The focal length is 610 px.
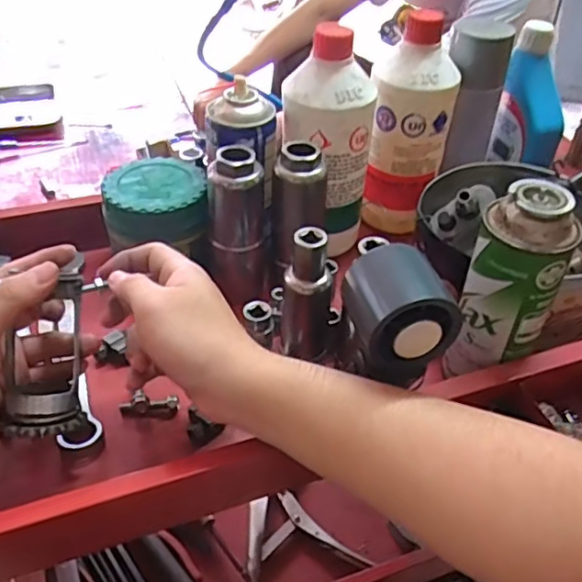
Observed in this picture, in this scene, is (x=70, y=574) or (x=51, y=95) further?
(x=51, y=95)

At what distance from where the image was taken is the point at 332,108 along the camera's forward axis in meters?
0.536

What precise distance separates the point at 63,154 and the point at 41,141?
122 mm

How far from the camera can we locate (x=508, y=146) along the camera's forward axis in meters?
0.695

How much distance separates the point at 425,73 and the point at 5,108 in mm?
1856

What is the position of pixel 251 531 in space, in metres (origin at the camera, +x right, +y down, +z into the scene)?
(-0.046, 0.282, 0.708)

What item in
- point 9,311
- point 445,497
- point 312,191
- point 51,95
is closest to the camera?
point 445,497

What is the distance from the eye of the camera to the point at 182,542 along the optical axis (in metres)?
0.706

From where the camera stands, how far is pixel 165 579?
2.135 feet

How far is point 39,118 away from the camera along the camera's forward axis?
202.7 cm

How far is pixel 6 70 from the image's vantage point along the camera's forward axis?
243.2cm

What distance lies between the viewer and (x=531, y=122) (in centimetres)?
65.4

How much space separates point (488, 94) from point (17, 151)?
5.376 feet

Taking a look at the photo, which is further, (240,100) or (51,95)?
(51,95)

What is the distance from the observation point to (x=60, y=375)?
0.451m

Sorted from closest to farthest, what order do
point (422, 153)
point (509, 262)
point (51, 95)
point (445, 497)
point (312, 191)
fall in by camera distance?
point (445, 497)
point (509, 262)
point (312, 191)
point (422, 153)
point (51, 95)

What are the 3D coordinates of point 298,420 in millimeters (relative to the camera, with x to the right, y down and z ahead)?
(5, 76, 355)

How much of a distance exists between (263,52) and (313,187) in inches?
40.41

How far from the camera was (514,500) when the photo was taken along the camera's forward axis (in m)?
0.317

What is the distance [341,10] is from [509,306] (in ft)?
3.940

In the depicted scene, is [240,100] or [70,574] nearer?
[240,100]

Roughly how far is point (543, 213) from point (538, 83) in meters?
0.317

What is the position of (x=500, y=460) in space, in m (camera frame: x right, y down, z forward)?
(0.113, 0.091, 0.326)
